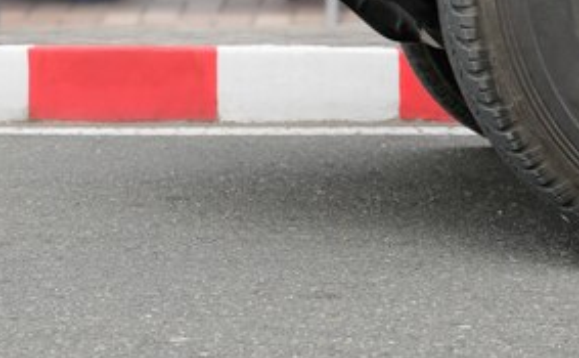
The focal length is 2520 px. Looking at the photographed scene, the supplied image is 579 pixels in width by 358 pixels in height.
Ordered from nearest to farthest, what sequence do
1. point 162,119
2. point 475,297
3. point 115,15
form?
point 475,297
point 162,119
point 115,15

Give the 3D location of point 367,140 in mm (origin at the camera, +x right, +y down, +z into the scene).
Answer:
(170, -85, 5528)

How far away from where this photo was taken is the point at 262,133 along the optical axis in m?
5.62

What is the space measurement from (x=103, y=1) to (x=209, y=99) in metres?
2.81

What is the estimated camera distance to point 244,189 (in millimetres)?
4841

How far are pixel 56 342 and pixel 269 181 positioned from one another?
1438 mm

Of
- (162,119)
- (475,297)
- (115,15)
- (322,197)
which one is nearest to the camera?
(475,297)

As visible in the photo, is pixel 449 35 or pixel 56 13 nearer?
pixel 449 35

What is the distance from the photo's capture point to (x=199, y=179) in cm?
497

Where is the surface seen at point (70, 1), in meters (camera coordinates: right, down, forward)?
(-0.76, -0.62, 8.76)

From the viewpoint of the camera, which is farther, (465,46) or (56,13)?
(56,13)

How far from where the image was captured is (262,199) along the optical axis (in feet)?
15.5

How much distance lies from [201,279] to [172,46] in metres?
2.18

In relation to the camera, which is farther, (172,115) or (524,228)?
(172,115)

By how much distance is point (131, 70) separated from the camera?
19.7 ft

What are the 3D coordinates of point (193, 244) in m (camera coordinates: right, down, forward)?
(-0.16, 0.11, 4.27)

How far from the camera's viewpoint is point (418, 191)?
15.8 feet

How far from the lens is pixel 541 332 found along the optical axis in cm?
360

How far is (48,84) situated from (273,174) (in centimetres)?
118

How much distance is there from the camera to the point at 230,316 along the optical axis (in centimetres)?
370

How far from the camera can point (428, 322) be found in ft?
12.0

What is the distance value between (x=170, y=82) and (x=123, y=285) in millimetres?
2115

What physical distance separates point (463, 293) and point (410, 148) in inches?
59.8
